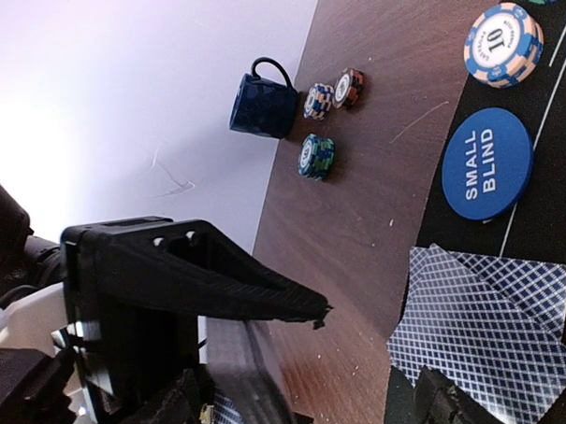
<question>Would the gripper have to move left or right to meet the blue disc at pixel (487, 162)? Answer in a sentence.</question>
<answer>It's right for the blue disc at pixel (487, 162).</answer>
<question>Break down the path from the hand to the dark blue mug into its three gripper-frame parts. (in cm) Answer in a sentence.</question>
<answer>Head 5.7 cm left, 6.5 cm up and 38.7 cm forward.</answer>
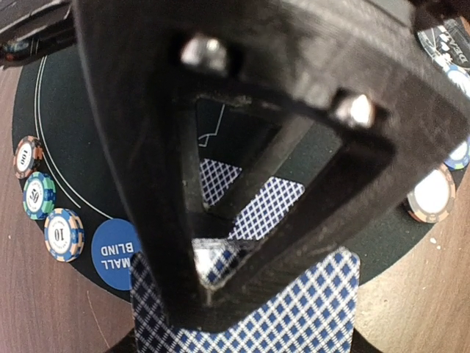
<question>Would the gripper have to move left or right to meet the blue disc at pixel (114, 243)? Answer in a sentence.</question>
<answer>It's left for the blue disc at pixel (114, 243).</answer>
